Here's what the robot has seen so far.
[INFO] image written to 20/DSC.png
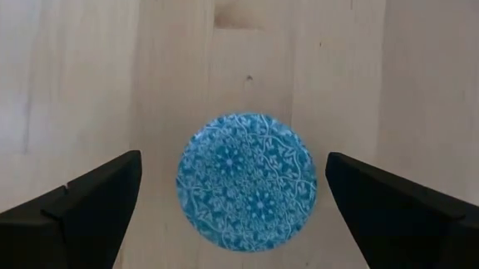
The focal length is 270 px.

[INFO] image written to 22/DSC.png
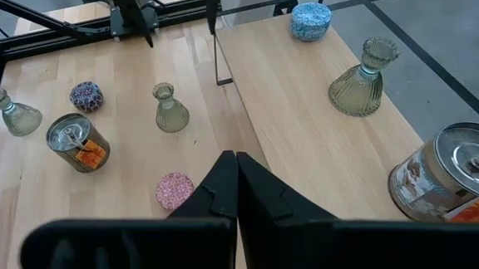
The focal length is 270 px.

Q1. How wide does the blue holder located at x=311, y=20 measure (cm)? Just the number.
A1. 6.0

